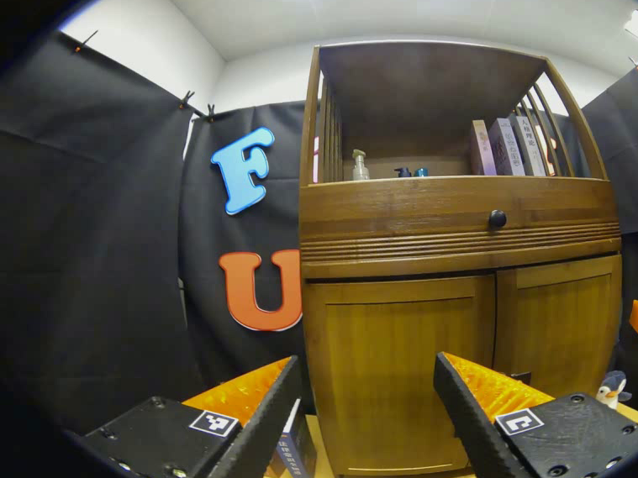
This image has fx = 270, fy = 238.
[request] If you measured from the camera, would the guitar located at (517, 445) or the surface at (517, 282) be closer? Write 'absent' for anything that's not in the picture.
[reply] absent
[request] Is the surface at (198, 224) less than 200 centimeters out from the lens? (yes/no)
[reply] Yes.
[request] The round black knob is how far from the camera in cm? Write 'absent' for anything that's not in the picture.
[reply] 30.3 centimeters.
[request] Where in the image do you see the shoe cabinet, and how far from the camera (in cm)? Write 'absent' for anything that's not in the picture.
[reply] (456, 270), 32.2 centimeters
